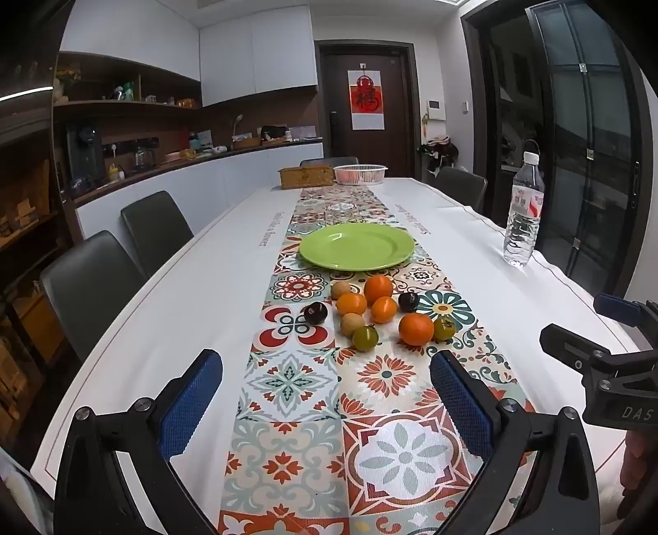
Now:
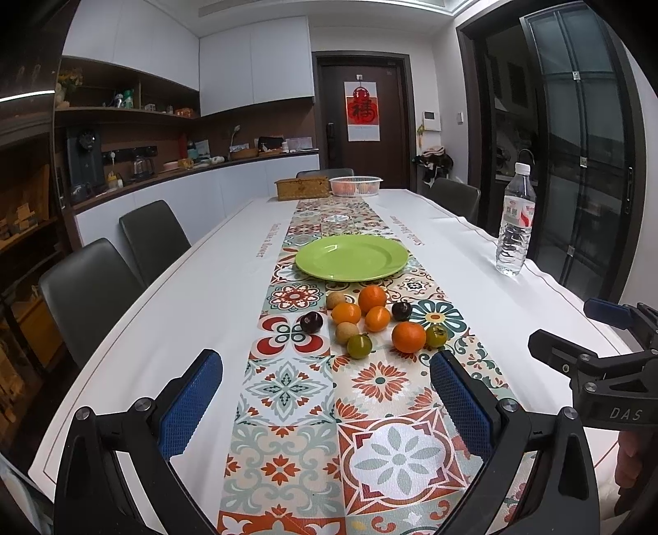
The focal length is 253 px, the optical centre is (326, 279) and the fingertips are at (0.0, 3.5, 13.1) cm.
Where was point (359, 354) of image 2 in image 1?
[364, 346]
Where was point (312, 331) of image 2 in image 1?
[316, 322]
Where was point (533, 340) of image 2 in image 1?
[545, 335]
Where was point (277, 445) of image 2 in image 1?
[280, 442]
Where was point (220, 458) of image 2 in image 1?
[221, 456]
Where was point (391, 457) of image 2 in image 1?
[397, 455]
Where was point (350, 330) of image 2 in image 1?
[355, 321]
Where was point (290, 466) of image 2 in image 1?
[292, 464]
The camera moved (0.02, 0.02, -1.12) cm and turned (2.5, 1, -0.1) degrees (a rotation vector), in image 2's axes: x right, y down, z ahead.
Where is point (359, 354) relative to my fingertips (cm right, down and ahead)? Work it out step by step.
In image 1: (364, 346)
Lens distortion: small
Without the rotation = (364, 346) rotated by (-2.5, -1, 0.1) degrees = (360, 358)
Shift in y = 358 − 354 = 4 px, too small to triangulate
Estimated depth ≈ 26.7 cm
Right of the camera ≈ 3.6 cm
Down from the camera ≈ 8.1 cm
Offset = (right, down, depth) − fingertips = (3.6, 8.1, 26.7) − (0.0, 3.5, 13.1) = (3.6, 4.6, 13.6) cm
Would closing now pinch that exact spot? no
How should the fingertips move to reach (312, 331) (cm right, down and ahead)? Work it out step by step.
In image 1: (316, 322)
Lens distortion: small
Without the rotation = (316, 322) rotated by (-2.5, -1, 0.1) degrees = (311, 333)
Shift in y = 333 − 331 = 2 px, too small to triangulate
Estimated depth ≈ 31.5 cm
Right of the camera = (x − centre x) × depth / focal length = (312 − 326) × 31.5 / 253 = -1.7 cm
Down from the camera = (y − centre y) × depth / focal length = (331 − 279) × 31.5 / 253 = 6.5 cm
Offset = (right, down, depth) − fingertips = (-1.7, 6.5, 31.5) − (0.0, 3.5, 13.1) = (-1.7, 3.0, 18.4) cm
Would closing now pinch that exact spot? no
